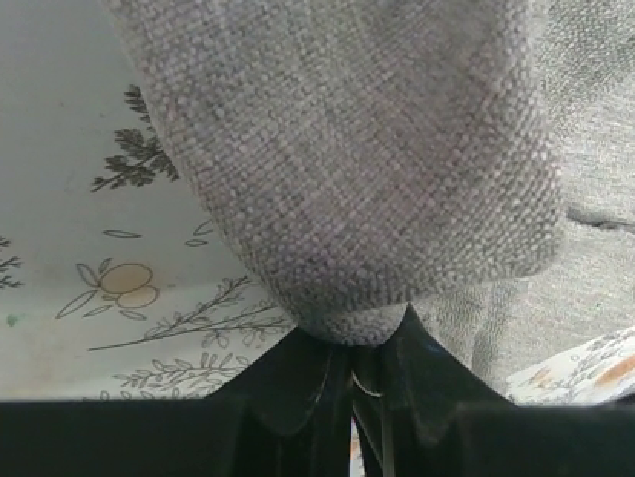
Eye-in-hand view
Is the surface at (612, 31) nearer the camera than the surface at (514, 45) is? Write 1 for yes and 0 for no.
0
What distance is the surface at (309, 125) from the camera at?
About 9.6 cm from the camera.
Report the depth value at the surface at (263, 138).
Maybe 9.5 cm.
I'm checking: the surface at (401, 89) further than 5 cm from the camera? Write 1 for yes and 0 for no.
1
Find the distance between the surface at (325, 71) and the camera.
9.5 cm from the camera.
Work out how far the surface at (325, 71) is from the surface at (612, 31).
It's about 7.0 cm.
Where along the depth axis is the surface at (65, 80), counting from the camera?
The camera is 9.0 cm from the surface at (65, 80).
